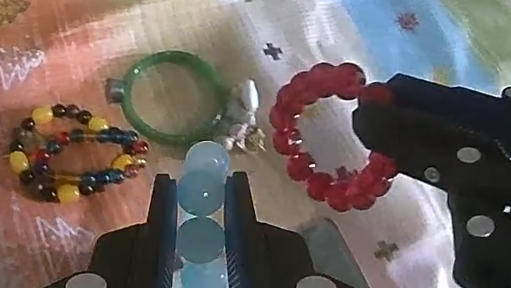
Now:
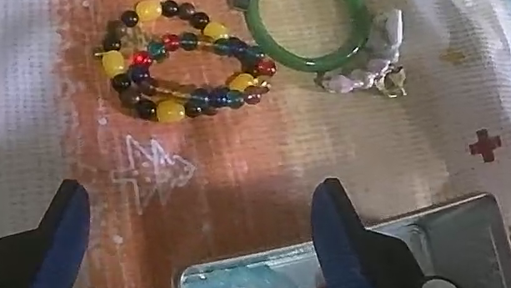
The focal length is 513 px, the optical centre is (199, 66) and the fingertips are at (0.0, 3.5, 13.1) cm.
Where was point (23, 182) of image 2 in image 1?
out of view
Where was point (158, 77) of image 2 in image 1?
[56, 167]
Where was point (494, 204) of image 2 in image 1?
[352, 229]
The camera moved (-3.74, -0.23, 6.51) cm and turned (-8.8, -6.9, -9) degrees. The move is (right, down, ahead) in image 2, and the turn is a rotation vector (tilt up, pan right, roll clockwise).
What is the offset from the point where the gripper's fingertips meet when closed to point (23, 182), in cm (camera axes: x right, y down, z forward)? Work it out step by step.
Same point in image 1: out of view, so can't triangulate
Estimated depth: about 23.0 cm
Right of the camera: about -8.4 cm
Down from the camera: about 5.5 cm
From the fingertips = (right, down, depth) - fingertips = (-8.4, 5.5, 23.0) - (0.0, 3.5, 13.1) = (-8.4, 2.0, 9.9) cm
Between the fingers? no
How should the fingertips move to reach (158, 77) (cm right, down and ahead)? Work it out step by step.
Same point in image 1: (56, 167)
Lens distortion: too large to triangulate
Estimated depth: about 27.0 cm
Right of the camera = (x - centre x) * depth / focal length = (158 - 199) * 27.0 / 513 = -2.2 cm
Down from the camera = (y - centre y) * depth / focal length = (77 - 66) * 27.0 / 513 = 0.6 cm
From the fingertips = (right, down, depth) - fingertips = (-2.2, 0.6, 27.0) - (0.0, 3.5, 13.1) = (-2.2, -2.9, 13.9) cm
Between the fingers? no
